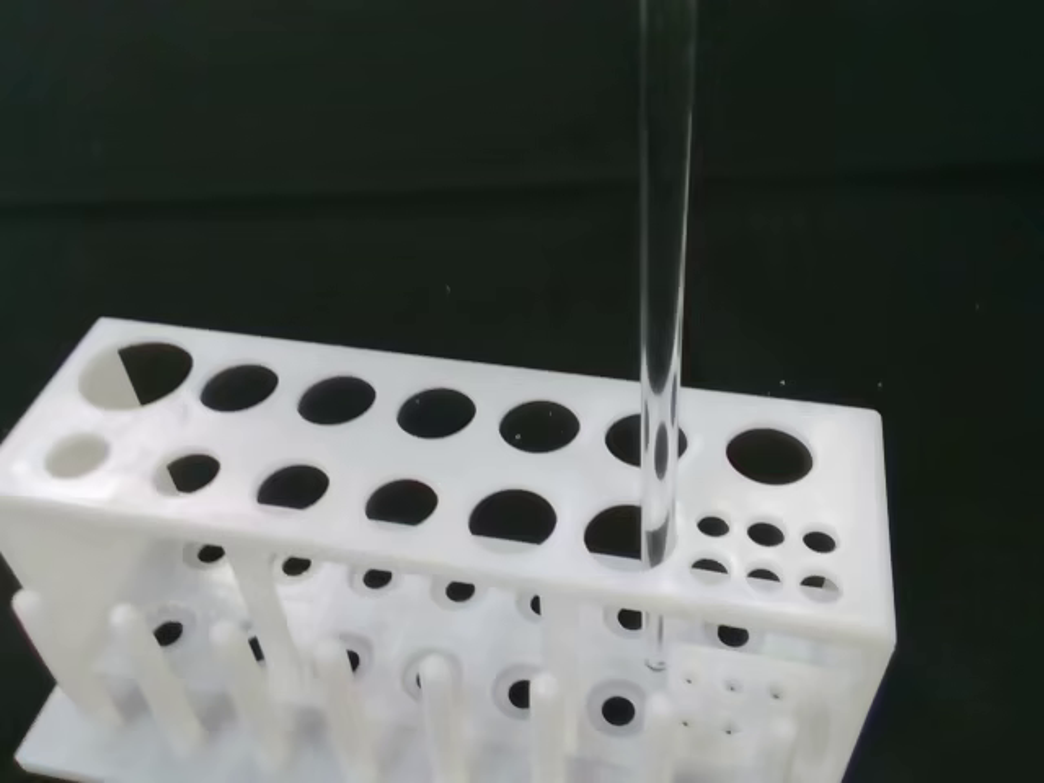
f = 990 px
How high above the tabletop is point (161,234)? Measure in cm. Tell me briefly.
It's 0.0 cm up.
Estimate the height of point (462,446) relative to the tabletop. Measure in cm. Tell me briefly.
It's 8.9 cm up.
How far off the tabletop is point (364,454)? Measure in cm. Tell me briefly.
It's 8.9 cm up.
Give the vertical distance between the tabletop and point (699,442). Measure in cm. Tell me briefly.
Its height is 8.8 cm.
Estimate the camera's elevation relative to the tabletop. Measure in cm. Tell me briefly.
It's 28.0 cm up.
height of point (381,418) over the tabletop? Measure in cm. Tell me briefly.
Its height is 8.9 cm.
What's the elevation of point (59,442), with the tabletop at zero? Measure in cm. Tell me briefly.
It's 8.8 cm up.
